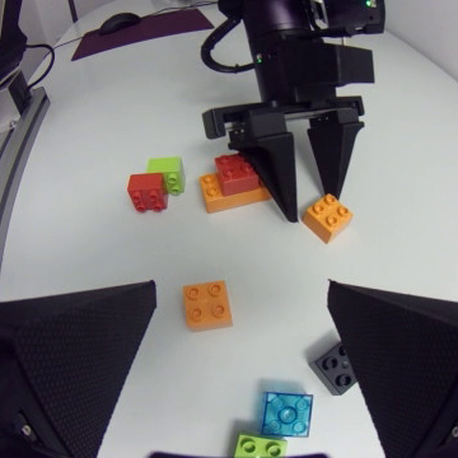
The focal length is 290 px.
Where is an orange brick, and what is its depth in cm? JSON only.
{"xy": [204, 297], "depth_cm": 19.9}
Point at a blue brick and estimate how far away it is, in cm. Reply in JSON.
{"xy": [286, 414], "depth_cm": 15.2}
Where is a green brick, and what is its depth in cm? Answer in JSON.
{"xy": [255, 445], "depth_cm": 13.8}
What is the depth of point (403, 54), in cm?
56.2
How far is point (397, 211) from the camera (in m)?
0.27
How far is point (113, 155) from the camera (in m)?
0.31
